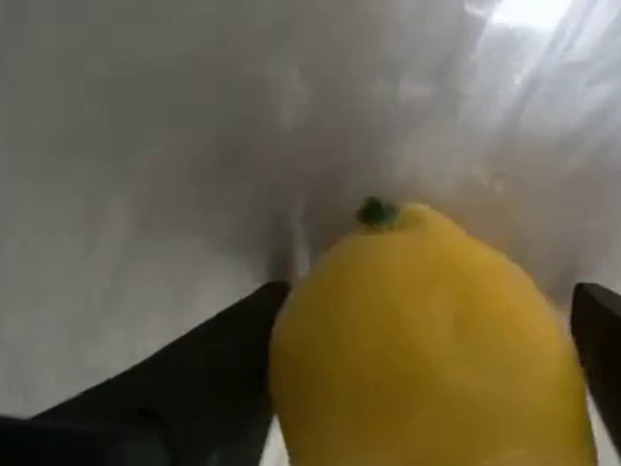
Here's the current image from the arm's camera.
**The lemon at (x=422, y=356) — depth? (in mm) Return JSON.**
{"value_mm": 75}

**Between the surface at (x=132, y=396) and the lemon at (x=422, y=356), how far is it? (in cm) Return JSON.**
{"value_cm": 3.8}

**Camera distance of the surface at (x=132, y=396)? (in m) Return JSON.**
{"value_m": 0.067}

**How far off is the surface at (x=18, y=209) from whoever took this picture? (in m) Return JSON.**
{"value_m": 0.106}

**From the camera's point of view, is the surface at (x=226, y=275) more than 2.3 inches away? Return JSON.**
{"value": true}

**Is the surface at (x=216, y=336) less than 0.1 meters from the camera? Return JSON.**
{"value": true}

